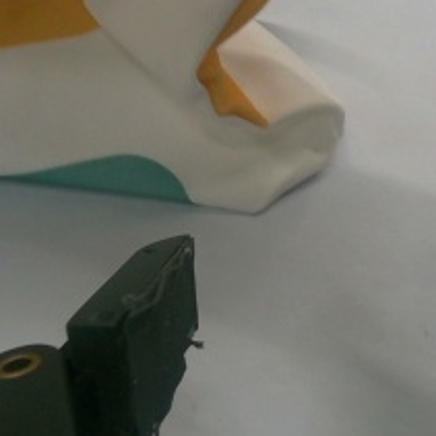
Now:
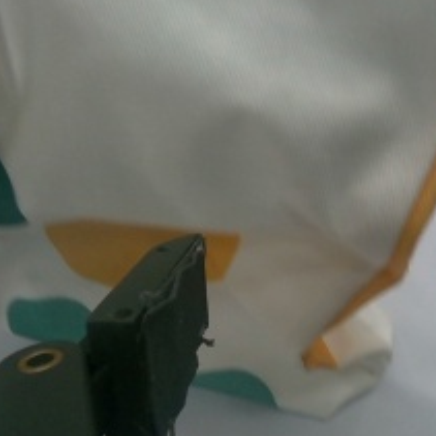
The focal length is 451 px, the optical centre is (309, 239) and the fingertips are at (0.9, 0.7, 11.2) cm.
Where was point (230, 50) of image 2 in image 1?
out of view
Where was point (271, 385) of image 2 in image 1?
[178, 171]
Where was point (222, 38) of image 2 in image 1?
out of view
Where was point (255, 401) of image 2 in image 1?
[158, 199]
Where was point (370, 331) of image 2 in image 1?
[310, 88]
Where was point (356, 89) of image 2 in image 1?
out of view
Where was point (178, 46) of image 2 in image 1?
out of view
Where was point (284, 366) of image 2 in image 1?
[190, 141]
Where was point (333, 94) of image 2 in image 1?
out of view
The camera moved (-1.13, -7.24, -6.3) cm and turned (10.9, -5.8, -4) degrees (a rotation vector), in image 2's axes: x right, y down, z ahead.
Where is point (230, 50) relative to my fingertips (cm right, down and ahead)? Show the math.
Match in image 1: out of view, so can't triangulate
Depth ≈ 12.6 cm
Right of the camera = (x - centre x) · depth / focal length = (230 - 309) · 12.6 / 451 = -2.2 cm
Down from the camera = (y - centre y) · depth / focal length = (50 - 239) · 12.6 / 451 = -5.3 cm
Offset = (right, down, depth) - fingertips = (-2.2, -5.3, 12.6) - (0.9, 0.7, 11.2) = (-3.1, -6.0, 1.4) cm
Between the fingers? no
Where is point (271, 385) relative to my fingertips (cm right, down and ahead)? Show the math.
Match in image 1: (178, 171)
Lens distortion: small
With the camera's turn undone = (178, 171) rotated by (-10.9, 5.8, 4) degrees = (229, 251)
Shift in y = 251 - 385 = -134 px
Pixels from centre = 251 - 239 = 12 px
Depth = (focal length · move down - pixels from centre · move ahead) / shift = (451 · (-7.24) - 12 · (-6.3)) / (-134) = (-3265.24 - (-75.6)) / (-134) = -3189.64 / (-134) = 23.8 cm
Right of the camera = (x - centre x) · depth / focal length = (271 - 309) · 23.8 / 451 = -2.0 cm
Down from the camera = (y - centre y) · depth / focal length = (385 - 239) · 23.8 / 451 = 7.7 cm
Offset = (right, down, depth) - fingertips = (-2.0, 7.7, 23.8) - (0.9, 0.7, 11.2) = (-2.9, 7.0, 12.6) cm
Between the fingers? no
